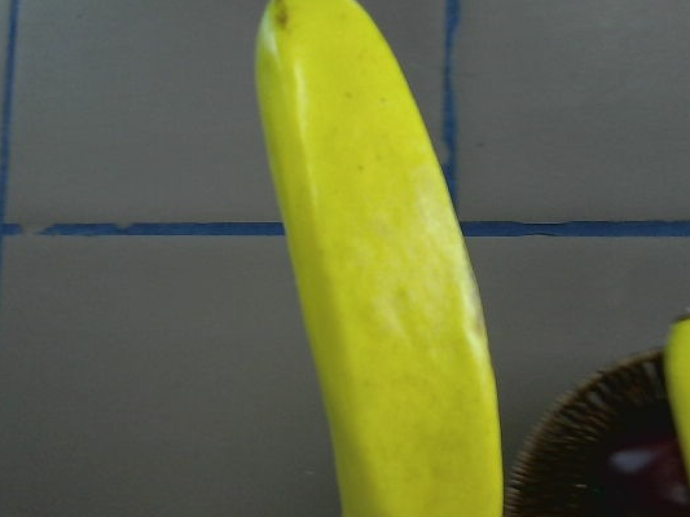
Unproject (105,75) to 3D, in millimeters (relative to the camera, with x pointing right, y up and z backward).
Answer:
(-203, 155, -514)

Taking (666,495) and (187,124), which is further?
(187,124)

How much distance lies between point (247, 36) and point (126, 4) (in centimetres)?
12.4

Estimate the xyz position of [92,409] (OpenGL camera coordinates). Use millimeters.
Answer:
(-204, -122, -488)

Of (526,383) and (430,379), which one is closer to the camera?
(430,379)

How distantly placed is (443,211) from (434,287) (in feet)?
0.057

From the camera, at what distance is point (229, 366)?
0.452 m

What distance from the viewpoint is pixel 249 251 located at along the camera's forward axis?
45.5 cm

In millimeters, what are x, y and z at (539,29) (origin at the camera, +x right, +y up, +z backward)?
(131, 155, -402)

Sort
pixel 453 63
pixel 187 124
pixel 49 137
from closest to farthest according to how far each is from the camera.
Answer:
1. pixel 453 63
2. pixel 187 124
3. pixel 49 137

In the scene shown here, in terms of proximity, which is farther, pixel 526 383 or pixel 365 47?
pixel 526 383

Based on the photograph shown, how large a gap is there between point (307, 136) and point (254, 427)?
357 mm

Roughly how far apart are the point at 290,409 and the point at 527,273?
0.193 meters

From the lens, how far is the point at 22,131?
1.764 feet

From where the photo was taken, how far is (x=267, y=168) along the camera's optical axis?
1.500 feet

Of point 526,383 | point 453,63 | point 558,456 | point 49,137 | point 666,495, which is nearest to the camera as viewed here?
point 666,495

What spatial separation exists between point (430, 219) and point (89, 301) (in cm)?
44.0

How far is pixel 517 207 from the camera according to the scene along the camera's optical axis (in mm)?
395

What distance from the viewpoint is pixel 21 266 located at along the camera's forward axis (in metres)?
0.524

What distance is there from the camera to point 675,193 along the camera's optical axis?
0.366 m

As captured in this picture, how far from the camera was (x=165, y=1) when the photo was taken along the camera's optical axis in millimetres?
502

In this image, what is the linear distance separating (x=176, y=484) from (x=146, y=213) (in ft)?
0.699

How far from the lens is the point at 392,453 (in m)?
0.115
